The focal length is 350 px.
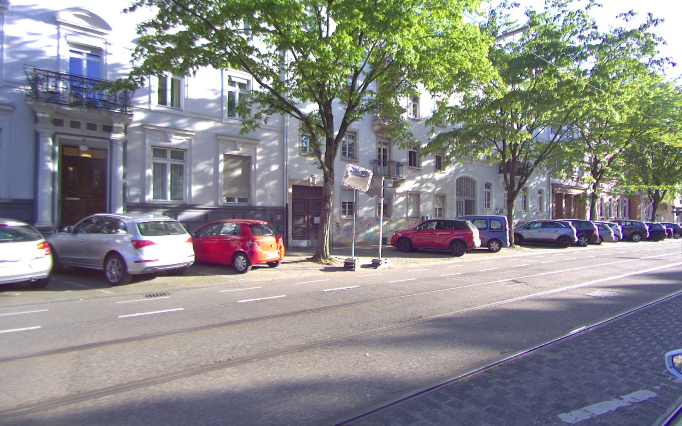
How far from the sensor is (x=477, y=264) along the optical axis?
41.6 ft

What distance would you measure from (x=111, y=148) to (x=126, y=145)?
66 centimetres

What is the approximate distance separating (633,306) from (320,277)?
22.9 feet

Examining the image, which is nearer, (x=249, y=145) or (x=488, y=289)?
(x=488, y=289)

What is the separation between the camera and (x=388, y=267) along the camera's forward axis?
12.0 meters

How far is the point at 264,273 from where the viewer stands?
10.4m

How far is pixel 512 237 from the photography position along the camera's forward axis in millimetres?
22331

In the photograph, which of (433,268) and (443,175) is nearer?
(433,268)

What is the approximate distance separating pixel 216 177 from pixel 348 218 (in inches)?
288

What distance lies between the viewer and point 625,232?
94.2 feet

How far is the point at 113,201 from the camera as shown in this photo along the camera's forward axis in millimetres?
12874

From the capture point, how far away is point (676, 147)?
2978 cm

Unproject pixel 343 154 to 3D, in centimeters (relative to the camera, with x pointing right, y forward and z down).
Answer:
(-1, 1973, -333)

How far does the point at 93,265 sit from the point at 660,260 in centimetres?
1868

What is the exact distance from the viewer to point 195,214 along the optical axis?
14785 millimetres

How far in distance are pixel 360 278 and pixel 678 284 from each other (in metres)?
7.74

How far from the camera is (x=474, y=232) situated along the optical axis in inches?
619

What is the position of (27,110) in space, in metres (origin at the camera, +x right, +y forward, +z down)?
(-10.69, 11.82, -3.41)

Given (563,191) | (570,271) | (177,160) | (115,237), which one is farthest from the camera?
(563,191)

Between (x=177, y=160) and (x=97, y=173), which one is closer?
(x=177, y=160)

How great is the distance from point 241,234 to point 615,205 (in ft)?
156

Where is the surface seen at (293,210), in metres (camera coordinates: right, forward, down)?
(-2.58, 17.84, -0.25)

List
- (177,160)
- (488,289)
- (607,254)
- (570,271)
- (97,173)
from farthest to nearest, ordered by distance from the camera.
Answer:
(97,173) > (607,254) > (177,160) > (570,271) > (488,289)
